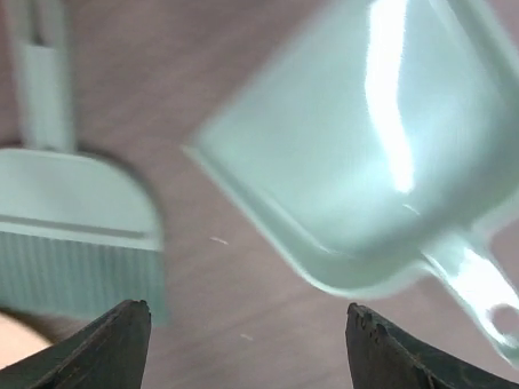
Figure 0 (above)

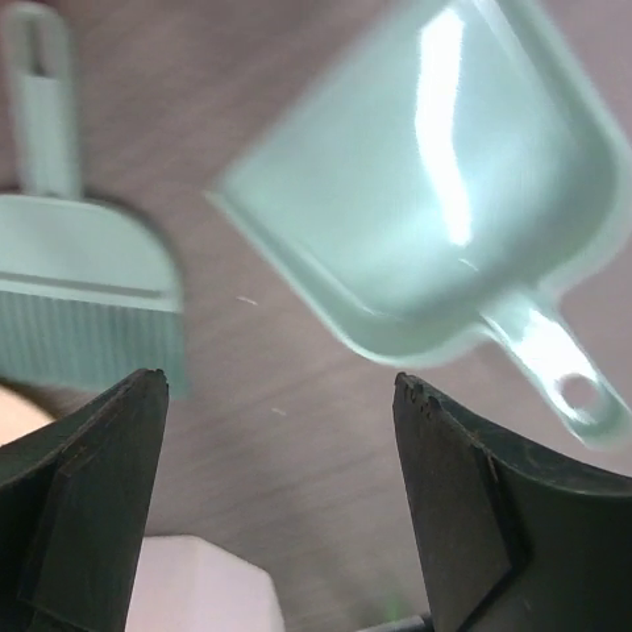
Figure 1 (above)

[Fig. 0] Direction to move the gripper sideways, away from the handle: right.
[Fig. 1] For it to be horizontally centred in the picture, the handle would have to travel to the right.
